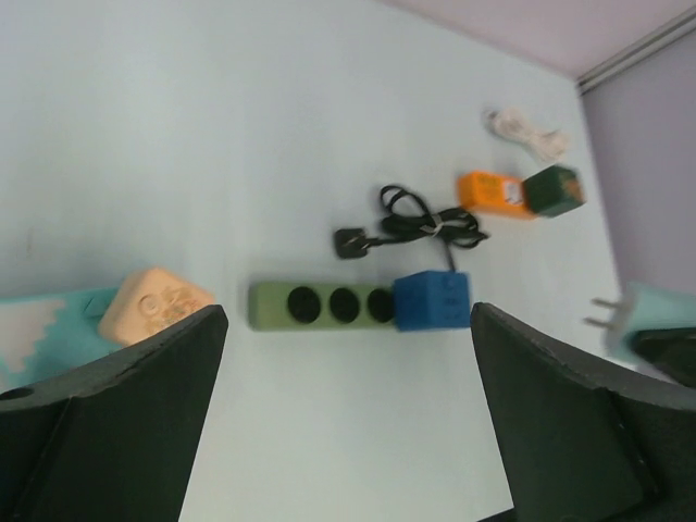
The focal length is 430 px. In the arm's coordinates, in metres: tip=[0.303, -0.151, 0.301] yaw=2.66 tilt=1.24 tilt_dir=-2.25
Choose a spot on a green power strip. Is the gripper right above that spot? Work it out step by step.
Green power strip: pixel (281, 305)
Spot straight below the gripper: (196, 365)
Gap right in the image ≈ 0.067 m
Gap up in the image ≈ 0.057 m
Image right, in the arm's axes = (cos(yaw), sin(yaw)) = (cos(2.66), sin(2.66)) = (-0.886, 0.463)
Image up, in the arm's axes = (-sin(yaw), cos(yaw)) = (-0.463, -0.886)
Move = gap right × image right + gap up × image up = 0.067 × (-0.886, 0.463) + 0.057 × (-0.463, -0.886) = (-0.086, -0.019) m
Target = tip + move = (0.303, -0.151) + (-0.086, -0.019) = (0.217, -0.170) m
Length of the move = √((-0.086)² + (-0.019)²) = 0.088 m
Lined up (within 0.02 m)? 0.088 ≥ 0.02, so no
